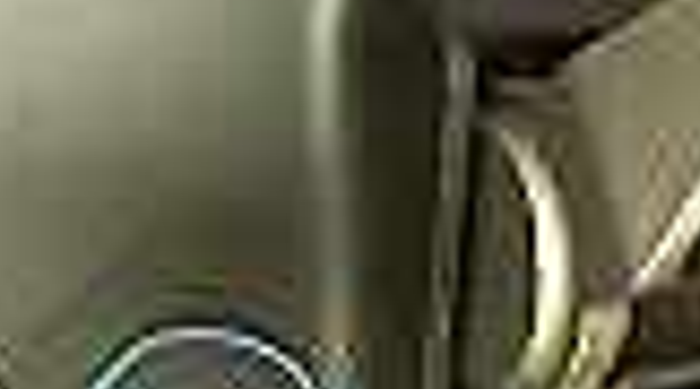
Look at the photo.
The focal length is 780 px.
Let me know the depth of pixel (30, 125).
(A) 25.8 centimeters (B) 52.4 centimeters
(A)
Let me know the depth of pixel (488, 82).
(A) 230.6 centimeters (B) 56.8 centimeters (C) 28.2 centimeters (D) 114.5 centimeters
(C)
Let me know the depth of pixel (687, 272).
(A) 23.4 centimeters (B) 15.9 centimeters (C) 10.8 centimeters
(A)
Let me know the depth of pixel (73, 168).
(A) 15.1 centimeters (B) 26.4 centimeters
(B)
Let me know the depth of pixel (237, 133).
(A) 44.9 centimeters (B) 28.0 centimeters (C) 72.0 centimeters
(B)
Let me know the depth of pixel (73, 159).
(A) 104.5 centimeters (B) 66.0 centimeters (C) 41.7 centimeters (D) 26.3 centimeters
(D)
